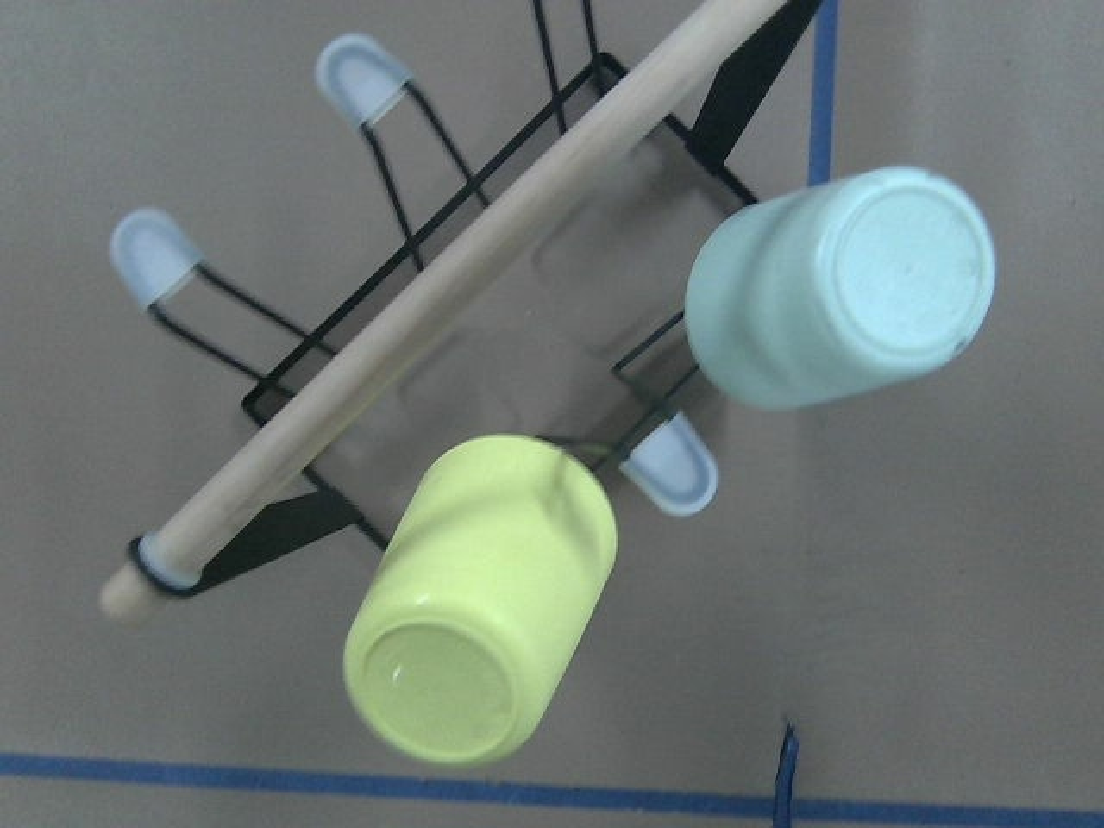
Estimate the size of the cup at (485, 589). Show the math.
Physical size ≈ 10.5 cm
Edge pixels: (407, 753), (554, 447)
Size in pixels = √((554 - 407)² + (753 - 447)²) = 339 px
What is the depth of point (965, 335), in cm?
22.5
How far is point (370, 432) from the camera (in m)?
0.371
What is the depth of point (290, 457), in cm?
20.7
